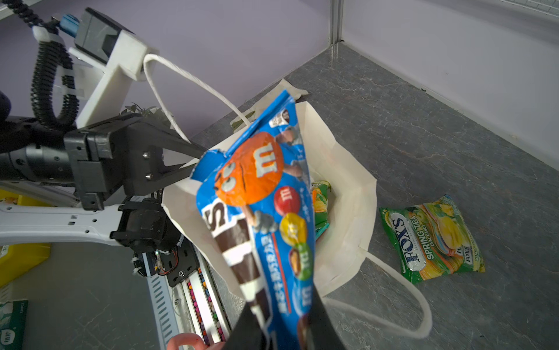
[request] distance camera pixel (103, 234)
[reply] I'd estimate 33.7 cm.
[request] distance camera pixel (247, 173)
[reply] I'd estimate 7.5 cm.
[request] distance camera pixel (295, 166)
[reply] I'd estimate 8.0 cm.
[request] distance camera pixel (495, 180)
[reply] I'd estimate 41.2 cm.
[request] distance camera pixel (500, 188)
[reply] I'd estimate 40.3 cm.
